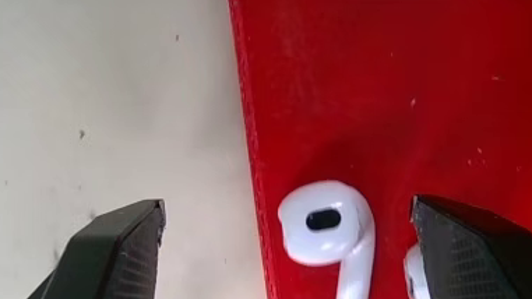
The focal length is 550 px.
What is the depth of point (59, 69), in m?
0.13
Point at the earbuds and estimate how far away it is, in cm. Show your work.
Location: (324, 227)
Opposite edges: (301, 265), (374, 249)
Apparent size = sqrt((374 - 301)^2 + (265 - 249)^2) = 75 px
Physical size: about 1.6 cm
Distance = focal length * physical size / apparent size = 550 * 1.6 / 75 = 11.7 cm
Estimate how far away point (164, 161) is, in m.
0.13
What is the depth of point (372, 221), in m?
0.11
